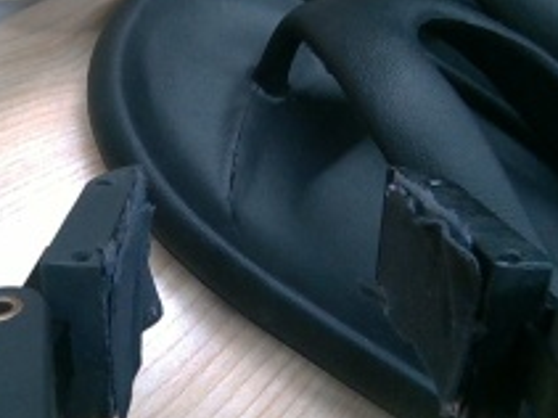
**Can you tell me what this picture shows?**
Two worn, dark gripper fingers are open in front of a smooth black item with a rounded edge and raised straps, which looks like a flip-flop, on a light wood-grain surface.

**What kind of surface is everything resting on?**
It's a pale surface with a light wood grain.

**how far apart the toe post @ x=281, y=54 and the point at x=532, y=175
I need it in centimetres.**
About 9.7 centimeters.

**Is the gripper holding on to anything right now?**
No, its two fingers are apart with nothing gripped between them.

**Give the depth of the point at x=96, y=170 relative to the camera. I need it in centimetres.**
About 17.7 centimeters.

